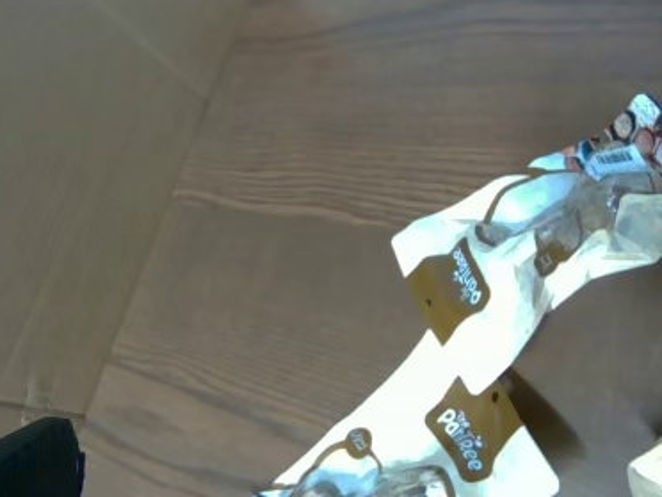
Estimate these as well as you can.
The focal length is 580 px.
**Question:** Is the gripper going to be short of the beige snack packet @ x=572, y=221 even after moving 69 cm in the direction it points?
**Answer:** no

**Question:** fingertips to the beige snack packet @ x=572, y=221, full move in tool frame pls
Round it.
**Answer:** 15 cm right, 9 cm down, 30 cm forward

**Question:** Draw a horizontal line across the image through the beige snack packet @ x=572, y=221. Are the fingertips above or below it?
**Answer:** below

